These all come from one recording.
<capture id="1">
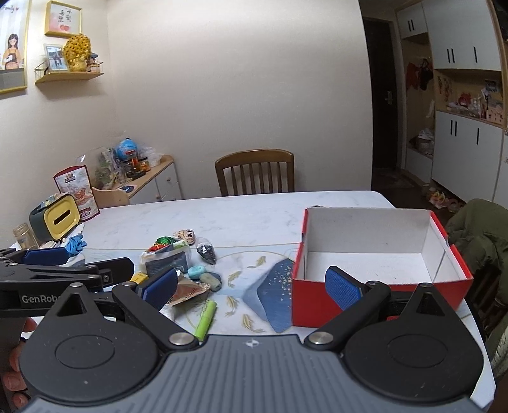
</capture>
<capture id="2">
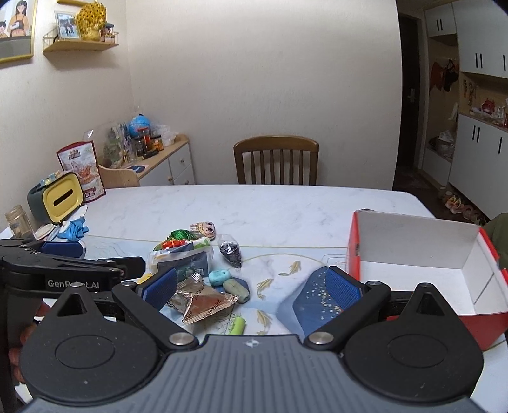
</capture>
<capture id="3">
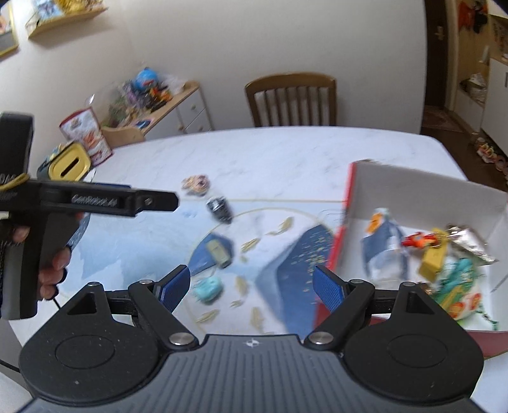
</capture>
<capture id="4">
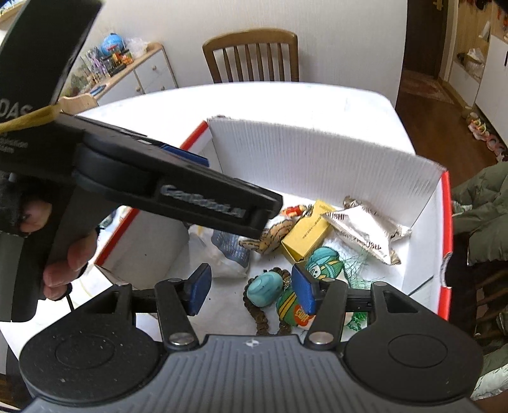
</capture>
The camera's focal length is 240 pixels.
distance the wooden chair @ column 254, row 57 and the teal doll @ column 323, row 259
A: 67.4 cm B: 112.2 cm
B
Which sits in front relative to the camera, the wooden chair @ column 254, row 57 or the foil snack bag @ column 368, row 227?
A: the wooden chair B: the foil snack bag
B
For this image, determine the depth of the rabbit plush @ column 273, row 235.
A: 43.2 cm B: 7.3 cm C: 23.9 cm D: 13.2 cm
C
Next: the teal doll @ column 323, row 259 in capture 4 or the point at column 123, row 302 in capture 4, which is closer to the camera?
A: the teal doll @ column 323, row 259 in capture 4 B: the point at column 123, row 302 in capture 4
B
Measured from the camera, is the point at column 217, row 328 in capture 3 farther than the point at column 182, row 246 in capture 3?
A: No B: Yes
A
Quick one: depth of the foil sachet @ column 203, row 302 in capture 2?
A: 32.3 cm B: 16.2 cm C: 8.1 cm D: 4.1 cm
A
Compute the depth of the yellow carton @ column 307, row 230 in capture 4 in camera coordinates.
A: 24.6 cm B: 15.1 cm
A
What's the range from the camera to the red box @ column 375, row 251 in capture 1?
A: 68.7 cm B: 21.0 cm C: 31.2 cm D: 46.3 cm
D
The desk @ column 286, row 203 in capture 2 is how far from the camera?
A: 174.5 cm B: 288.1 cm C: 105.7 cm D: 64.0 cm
D
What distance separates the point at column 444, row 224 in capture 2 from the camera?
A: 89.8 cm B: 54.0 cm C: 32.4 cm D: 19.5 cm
C
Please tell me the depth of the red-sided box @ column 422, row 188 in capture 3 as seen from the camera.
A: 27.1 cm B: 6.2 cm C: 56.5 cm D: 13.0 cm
A
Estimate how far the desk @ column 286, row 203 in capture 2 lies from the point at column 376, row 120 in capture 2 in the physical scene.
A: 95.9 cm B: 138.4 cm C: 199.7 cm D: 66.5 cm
A
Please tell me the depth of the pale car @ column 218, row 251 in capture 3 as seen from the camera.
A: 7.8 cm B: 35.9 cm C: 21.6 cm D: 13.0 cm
B
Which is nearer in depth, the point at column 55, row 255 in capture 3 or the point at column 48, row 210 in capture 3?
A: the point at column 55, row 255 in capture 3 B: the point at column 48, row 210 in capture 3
B
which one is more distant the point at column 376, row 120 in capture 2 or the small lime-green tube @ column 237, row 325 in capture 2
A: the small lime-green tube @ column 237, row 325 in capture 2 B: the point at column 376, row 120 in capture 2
B
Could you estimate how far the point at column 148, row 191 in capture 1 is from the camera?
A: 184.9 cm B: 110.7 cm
B
